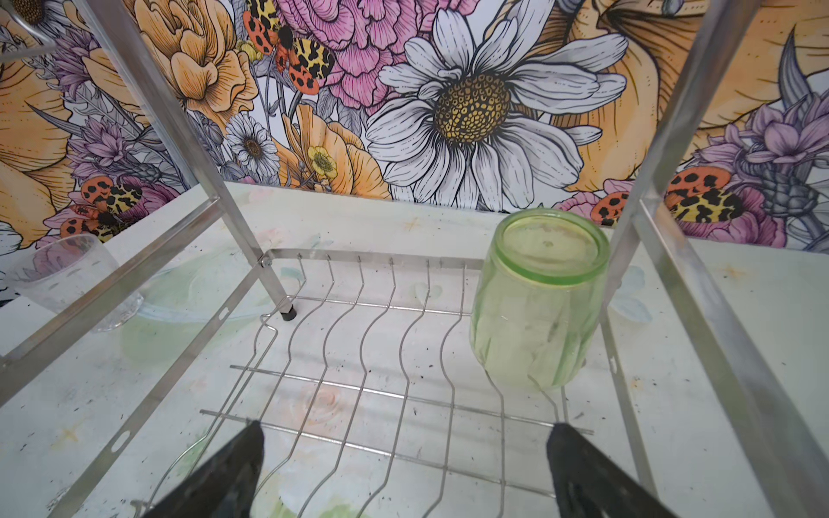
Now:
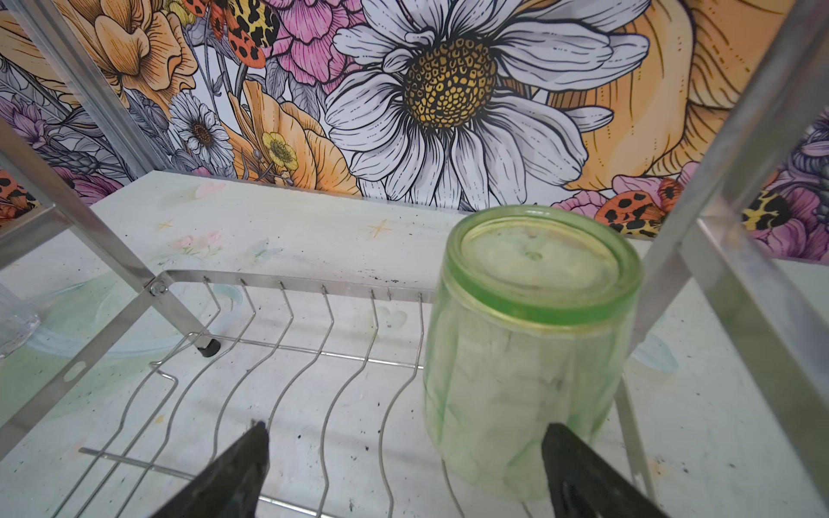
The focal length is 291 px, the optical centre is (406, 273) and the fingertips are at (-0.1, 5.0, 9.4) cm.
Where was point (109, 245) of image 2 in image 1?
[244, 228]
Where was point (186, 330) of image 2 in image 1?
[278, 298]
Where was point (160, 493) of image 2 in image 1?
[293, 393]
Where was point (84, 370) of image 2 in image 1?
[227, 314]
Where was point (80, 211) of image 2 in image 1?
[232, 202]
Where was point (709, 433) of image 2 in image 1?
[672, 361]
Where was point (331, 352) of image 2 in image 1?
[397, 306]
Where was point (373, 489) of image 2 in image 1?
[439, 385]
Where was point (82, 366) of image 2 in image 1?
[226, 311]
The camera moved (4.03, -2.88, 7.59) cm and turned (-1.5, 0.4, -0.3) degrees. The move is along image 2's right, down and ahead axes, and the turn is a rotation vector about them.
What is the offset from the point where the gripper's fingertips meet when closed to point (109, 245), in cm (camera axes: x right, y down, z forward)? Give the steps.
Same point in image 1: (244, 228)
Lens distortion: small
With the camera's turn undone = (244, 228) rotated by (1.5, -0.4, 0.3) degrees = (241, 219)
Parallax in x = 241 - 109 = 132 px
Pixels from centre = 241 - 406 = -165 px
Depth = (focal length × move right - pixels from centre × move ahead) / parallax = (291 × 4.03 - (-165) × 7.59) / 132 = (1172.73 - (-1252.35)) / 132 = 2425.08 / 132 = 18.4 cm
Right of the camera = (x - centre x) × depth / focal length = (109 - 406) × 18.4 / 291 = -18.8 cm
Down from the camera = (y - centre y) × depth / focal length = (245 - 273) × 18.4 / 291 = -1.8 cm
From the fingertips = (right, down, depth) - fingertips = (-18.8, -1.8, 18.4) - (-0.1, 5.0, 9.4) = (-18.7, -6.8, 9.0) cm
Is that point where the fingertips would close? no
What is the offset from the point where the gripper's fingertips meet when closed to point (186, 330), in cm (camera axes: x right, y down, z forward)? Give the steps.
Same point in image 1: (278, 298)
Lens distortion: small
With the camera's turn undone = (278, 298) rotated by (1.5, -0.4, 0.3) degrees = (276, 290)
Parallax in x = 276 - 186 = 90 px
Pixels from centre = 276 - 406 = -130 px
Depth = (focal length × move right - pixels from centre × move ahead) / parallax = (291 × 4.03 - (-130) × 7.59) / 90 = (1172.73 - (-986.7)) / 90 = 2159.43 / 90 = 24.0 cm
Right of the camera ≈ -18.2 cm
Down from the camera ≈ 4.3 cm
From the fingertips = (right, down, depth) - fingertips = (-18.2, 4.3, 24.0) - (-0.1, 5.0, 9.4) = (-18.1, -0.7, 14.6) cm
Is that point where the fingertips would close? no
